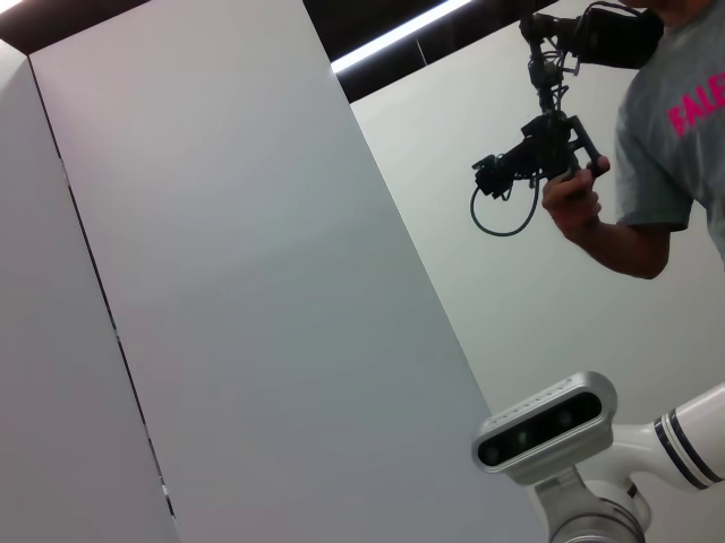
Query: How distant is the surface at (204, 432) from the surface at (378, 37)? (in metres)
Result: 3.387m.
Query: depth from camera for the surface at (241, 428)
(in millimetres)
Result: 904mm.
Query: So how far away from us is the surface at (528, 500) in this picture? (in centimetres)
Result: 82.6cm.
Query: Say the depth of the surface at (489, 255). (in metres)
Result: 2.742m.
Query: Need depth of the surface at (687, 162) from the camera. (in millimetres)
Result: 1122mm.
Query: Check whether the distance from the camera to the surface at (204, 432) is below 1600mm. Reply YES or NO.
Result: YES.
